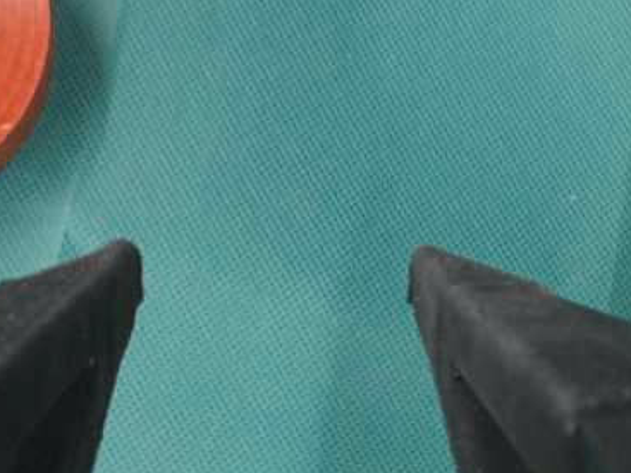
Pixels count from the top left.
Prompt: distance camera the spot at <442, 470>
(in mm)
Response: 239 mm

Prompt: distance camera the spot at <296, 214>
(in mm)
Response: 240 mm

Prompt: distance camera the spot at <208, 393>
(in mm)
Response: 232 mm

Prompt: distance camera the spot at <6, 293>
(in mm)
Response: 122 mm

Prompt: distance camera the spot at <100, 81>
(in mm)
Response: 236 mm

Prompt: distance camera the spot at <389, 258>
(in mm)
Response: 242 mm

